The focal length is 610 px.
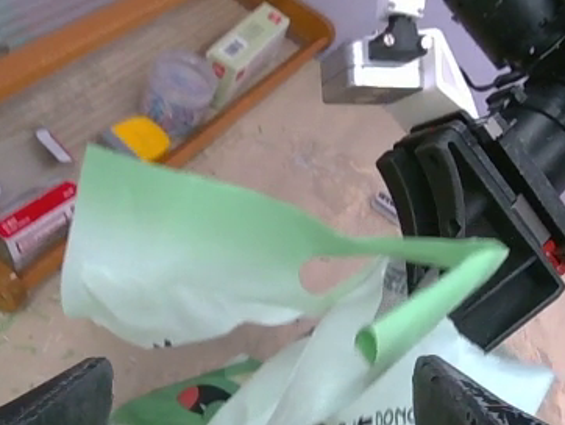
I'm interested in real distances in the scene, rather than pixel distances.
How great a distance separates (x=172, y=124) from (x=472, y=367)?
0.364 metres

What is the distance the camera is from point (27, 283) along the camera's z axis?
0.411 m

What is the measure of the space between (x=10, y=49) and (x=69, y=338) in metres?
0.193

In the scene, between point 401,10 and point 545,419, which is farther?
point 545,419

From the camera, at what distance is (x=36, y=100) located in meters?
0.541

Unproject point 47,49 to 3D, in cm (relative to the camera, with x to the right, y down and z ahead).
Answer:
(-13.5, -9.3, 35.9)

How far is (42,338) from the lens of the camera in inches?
16.43

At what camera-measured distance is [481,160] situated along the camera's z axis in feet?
0.942

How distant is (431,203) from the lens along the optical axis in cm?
32.5

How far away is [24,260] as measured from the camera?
0.423m

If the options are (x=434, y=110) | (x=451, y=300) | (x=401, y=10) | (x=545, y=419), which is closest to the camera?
(x=451, y=300)

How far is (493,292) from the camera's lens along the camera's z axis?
0.980 feet

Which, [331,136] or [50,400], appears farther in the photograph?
[331,136]

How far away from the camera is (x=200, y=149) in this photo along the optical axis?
1.870ft

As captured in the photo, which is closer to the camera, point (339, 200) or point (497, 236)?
point (497, 236)

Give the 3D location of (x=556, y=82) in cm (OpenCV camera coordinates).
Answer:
(14.5, -6.8, 32.3)

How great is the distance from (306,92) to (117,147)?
0.247m

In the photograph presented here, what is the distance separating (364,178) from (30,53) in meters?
0.362

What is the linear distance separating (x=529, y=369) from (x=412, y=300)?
168mm

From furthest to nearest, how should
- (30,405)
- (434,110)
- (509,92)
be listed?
1. (509,92)
2. (434,110)
3. (30,405)

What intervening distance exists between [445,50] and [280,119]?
0.349 meters

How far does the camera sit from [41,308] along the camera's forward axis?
0.430m

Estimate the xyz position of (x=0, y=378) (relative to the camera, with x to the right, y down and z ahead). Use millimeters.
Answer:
(-185, 109, 392)
